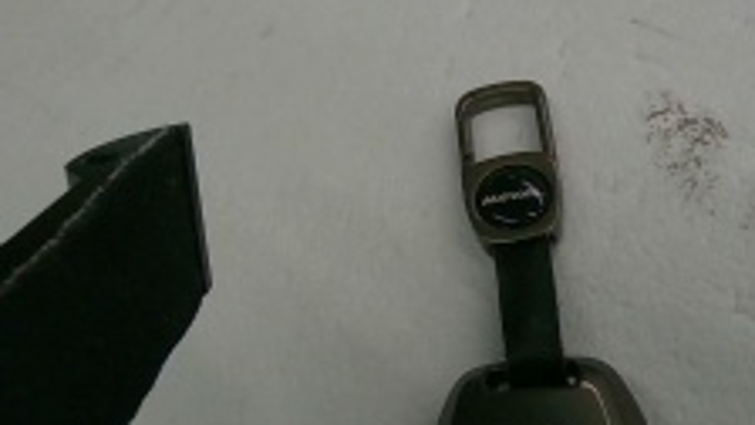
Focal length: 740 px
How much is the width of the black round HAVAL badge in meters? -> 0.015 meters
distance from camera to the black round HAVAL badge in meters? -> 0.151 meters
